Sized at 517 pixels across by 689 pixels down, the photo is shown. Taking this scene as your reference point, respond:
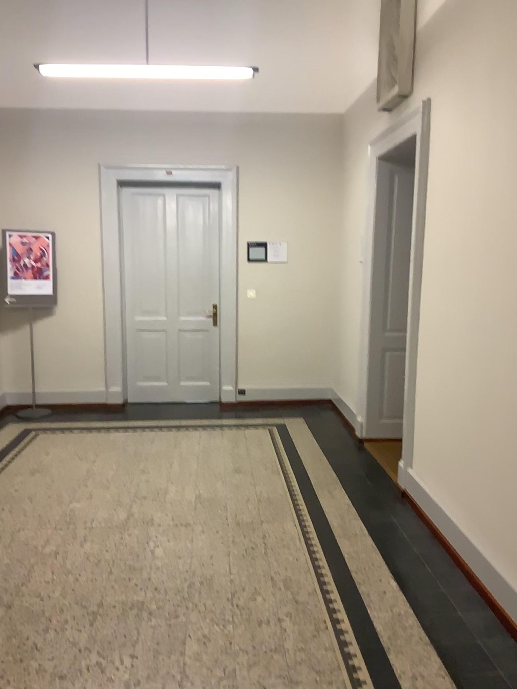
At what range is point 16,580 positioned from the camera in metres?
3.02

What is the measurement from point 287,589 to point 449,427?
1.24m

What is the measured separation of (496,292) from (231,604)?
1.85 metres

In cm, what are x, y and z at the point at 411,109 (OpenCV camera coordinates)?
(98, -150, 401)

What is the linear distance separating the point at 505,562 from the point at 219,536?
1496mm

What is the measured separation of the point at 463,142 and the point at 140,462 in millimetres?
3124

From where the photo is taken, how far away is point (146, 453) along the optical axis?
493cm

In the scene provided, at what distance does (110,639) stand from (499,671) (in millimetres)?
1524

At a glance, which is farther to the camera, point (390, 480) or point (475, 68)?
point (390, 480)

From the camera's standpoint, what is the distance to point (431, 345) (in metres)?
3.74

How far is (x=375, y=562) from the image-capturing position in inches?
126

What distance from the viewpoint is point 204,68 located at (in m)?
4.58

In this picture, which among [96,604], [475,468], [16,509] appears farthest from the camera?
[16,509]

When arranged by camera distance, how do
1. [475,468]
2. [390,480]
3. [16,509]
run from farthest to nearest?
1. [390,480]
2. [16,509]
3. [475,468]

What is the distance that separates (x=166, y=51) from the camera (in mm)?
4159

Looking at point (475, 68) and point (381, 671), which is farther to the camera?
point (475, 68)

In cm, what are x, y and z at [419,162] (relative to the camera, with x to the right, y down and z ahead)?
(99, -111, 384)

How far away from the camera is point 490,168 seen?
9.64 feet

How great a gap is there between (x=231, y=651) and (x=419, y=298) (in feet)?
7.37

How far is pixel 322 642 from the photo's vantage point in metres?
2.55

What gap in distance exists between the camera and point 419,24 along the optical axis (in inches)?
153

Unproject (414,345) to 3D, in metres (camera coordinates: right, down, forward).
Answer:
(0.95, 0.01, 3.85)
